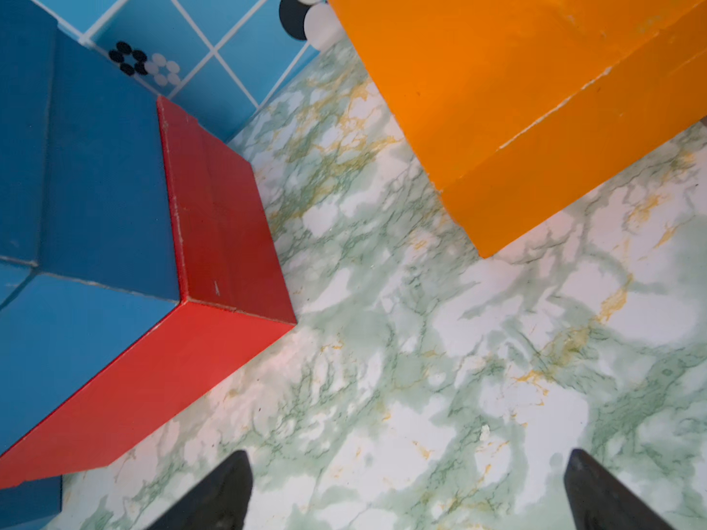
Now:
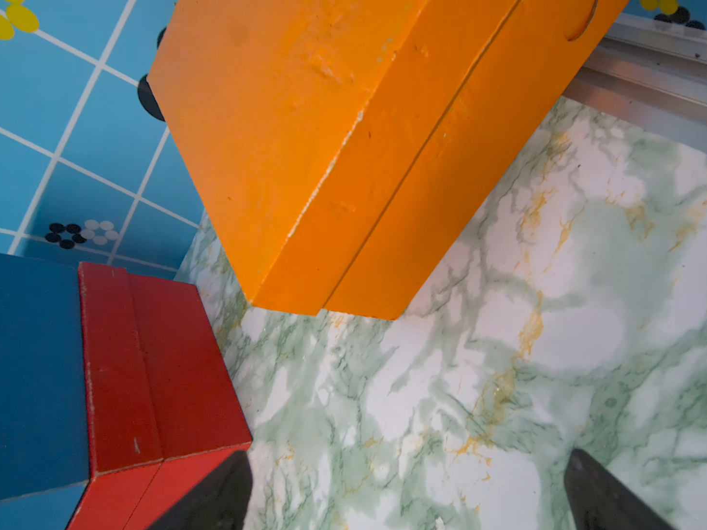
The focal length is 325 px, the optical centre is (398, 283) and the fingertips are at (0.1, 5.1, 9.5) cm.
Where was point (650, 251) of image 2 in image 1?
out of view
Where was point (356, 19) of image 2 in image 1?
out of view
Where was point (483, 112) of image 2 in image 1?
[654, 111]
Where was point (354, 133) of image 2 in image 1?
[594, 83]
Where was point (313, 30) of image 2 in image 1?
out of view
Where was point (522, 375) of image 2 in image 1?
[595, 334]
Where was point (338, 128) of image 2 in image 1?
[577, 73]
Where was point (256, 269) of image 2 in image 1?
[450, 165]
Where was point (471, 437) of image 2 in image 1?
[534, 371]
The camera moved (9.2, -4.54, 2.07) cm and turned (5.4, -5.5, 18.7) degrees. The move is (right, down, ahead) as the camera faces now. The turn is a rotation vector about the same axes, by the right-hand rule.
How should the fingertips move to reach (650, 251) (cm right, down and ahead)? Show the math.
Match in image 1: out of view, so can't triangulate
Depth ~ 16.6 cm
Right of the camera ~ 12.8 cm
Down from the camera ~ -1.5 cm
Offset = (right, down, depth) - fingertips = (12.8, -1.5, 16.6) - (0.1, 5.1, 9.5) = (12.7, -6.6, 7.1) cm
Is that point where the fingertips would close? no
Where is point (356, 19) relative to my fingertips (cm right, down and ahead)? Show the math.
Match in image 1: out of view, so can't triangulate
Depth ~ 14.2 cm
Right of the camera ~ -1.9 cm
Down from the camera ~ -10.8 cm
Offset = (right, down, depth) - fingertips = (-1.9, -10.8, 14.2) - (0.1, 5.1, 9.5) = (-2.0, -15.9, 4.7) cm
Is that point where the fingertips would close? no
